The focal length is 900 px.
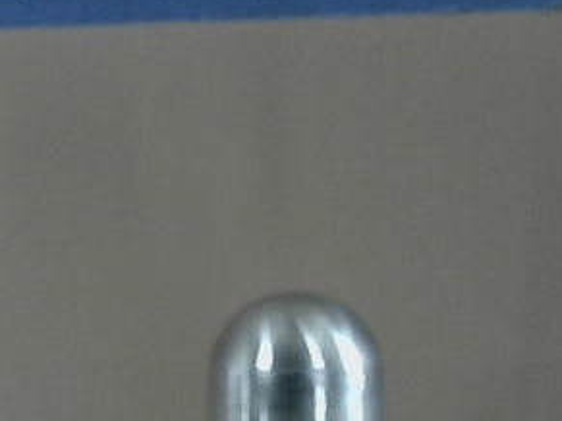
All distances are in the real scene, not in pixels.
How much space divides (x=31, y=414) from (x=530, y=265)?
119 mm

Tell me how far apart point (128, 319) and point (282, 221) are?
0.139ft

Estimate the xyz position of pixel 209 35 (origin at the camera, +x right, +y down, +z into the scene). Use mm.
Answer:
(-16, -39, 205)

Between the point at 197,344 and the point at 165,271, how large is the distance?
19 millimetres

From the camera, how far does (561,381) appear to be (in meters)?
0.200

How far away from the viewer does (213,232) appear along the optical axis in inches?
8.03

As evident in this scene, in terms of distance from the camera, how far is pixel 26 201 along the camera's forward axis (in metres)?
0.207

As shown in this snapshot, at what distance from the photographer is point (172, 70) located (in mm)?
206

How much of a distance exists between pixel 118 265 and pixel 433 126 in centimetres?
7.7

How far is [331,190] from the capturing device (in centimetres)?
20.3

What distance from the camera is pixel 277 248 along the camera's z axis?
0.203 metres

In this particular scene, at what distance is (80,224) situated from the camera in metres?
0.206

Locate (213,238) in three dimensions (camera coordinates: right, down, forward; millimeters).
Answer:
(-15, 6, 204)

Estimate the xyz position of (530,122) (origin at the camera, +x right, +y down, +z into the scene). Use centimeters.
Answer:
(5.4, -1.9, 20.1)

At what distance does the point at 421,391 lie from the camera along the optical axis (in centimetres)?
20.1

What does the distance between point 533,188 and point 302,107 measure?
54 mm

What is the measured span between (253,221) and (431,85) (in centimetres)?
4.9

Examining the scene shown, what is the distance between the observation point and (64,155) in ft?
0.678
